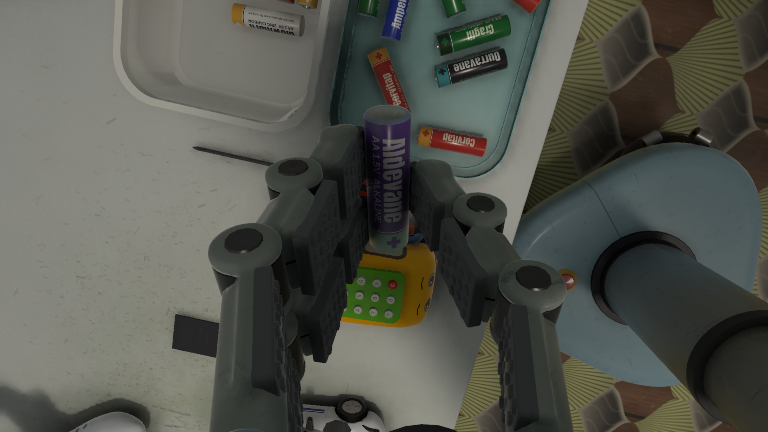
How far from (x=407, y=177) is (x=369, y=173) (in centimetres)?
1.2

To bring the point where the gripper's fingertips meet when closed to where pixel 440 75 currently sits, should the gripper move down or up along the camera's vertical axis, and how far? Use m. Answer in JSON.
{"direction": "up", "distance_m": 0.091}

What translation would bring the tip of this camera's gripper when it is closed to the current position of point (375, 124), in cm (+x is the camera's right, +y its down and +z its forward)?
(-0.4, -2.0, -1.7)

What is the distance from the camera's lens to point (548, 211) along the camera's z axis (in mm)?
853

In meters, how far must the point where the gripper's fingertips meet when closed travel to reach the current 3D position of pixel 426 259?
0.177

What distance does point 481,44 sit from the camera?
31.5 centimetres

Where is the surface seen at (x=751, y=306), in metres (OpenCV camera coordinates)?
(0.475, 0.117, 0.577)

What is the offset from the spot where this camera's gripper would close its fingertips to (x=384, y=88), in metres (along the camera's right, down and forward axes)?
(-0.001, -0.084, 0.170)

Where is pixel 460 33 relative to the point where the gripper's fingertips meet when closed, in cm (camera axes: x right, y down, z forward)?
(5.0, -11.7, 15.6)

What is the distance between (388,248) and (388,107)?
4.8 cm

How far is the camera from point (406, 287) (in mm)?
310

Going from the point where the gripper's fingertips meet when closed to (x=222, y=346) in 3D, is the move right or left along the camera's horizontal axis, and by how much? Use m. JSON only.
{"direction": "left", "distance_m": 0.030}

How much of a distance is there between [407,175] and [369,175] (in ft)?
0.040

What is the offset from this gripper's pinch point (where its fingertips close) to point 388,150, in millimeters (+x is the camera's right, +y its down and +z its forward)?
(0, -13, -13)

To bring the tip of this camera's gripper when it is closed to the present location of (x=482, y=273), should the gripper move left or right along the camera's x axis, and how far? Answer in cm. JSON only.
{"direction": "right", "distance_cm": 2.1}

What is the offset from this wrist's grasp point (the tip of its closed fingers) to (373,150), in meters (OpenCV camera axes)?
(-0.005, -0.013, -0.011)

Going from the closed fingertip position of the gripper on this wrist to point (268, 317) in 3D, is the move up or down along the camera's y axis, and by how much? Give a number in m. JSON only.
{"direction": "down", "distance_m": 0.024}

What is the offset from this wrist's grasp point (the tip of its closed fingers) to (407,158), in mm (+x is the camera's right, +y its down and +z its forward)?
(6, -12, -7)

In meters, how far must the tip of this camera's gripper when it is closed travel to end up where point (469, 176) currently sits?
0.205

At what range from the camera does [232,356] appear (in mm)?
73
